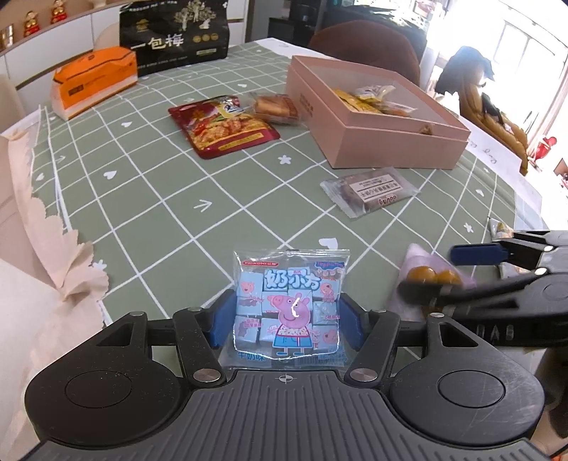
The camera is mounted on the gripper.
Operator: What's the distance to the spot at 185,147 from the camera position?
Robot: 25.9 centimeters
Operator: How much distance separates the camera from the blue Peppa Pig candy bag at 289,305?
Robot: 14.4 centimeters
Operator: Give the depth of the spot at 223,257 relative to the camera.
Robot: 18.6 centimeters
